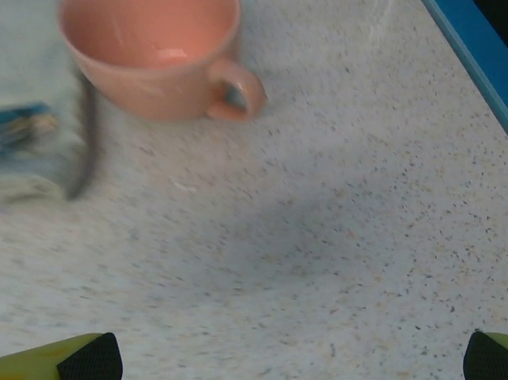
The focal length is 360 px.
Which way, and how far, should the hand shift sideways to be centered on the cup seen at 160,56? Roughly 10.2 centimetres left.
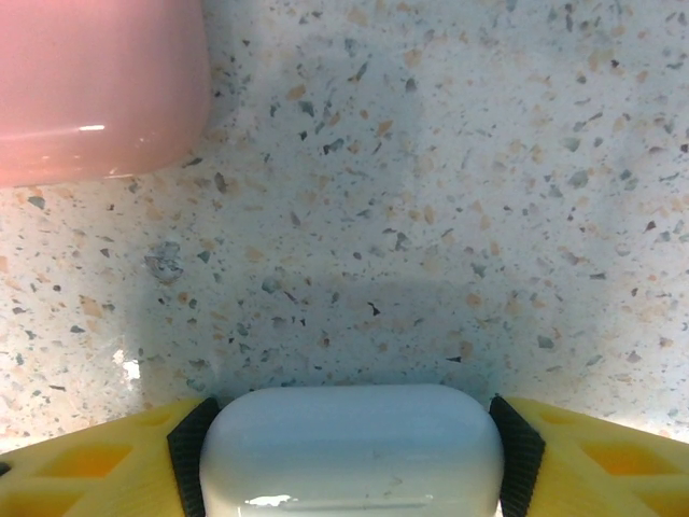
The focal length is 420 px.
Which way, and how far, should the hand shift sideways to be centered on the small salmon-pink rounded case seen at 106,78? Roughly 3.3 centimetres left.
